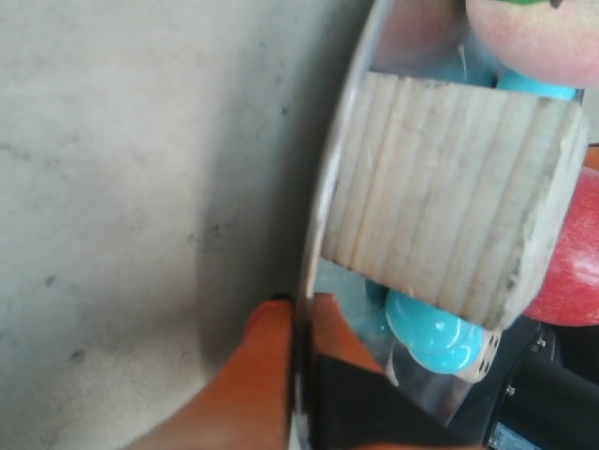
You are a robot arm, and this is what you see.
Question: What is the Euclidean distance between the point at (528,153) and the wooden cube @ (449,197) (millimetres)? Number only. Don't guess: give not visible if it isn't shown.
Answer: 17

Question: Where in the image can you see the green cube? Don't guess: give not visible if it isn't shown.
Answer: not visible

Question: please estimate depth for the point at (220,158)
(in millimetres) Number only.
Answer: 95

